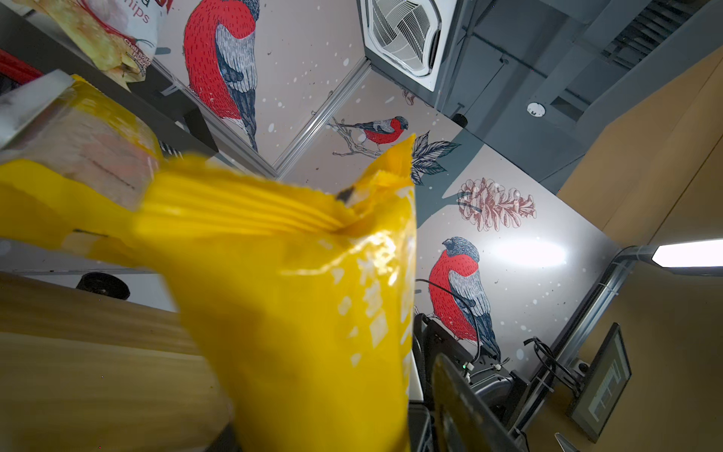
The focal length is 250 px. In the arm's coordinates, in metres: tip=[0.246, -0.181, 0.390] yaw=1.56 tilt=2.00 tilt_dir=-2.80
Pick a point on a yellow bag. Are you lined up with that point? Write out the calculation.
Yellow bag: at (79, 165)
Going straight down, the gripper lands: below the picture
Gap right in the picture ≈ -0.150 m
Gap up in the picture ≈ 0.020 m
Picture right, in the arm's axes = (cos(yaw), sin(yaw)) = (cos(1.56), sin(1.56)) = (0.011, 1.000)
Picture up, in the arm's axes = (-sin(yaw), cos(yaw)) = (-1.000, 0.011)
Move = gap right × picture right + gap up × picture up = -0.150 × (0.011, 1.000) + 0.020 × (-1.000, 0.011) = (-0.022, -0.150) m
Goal = tip + move = (0.246, -0.181) + (-0.022, -0.150) = (0.224, -0.331) m
Length of the move = √((-0.022)² + (-0.150)²) = 0.152 m
Lined up (within 0.02 m)? 0.152 ≥ 0.02, so no
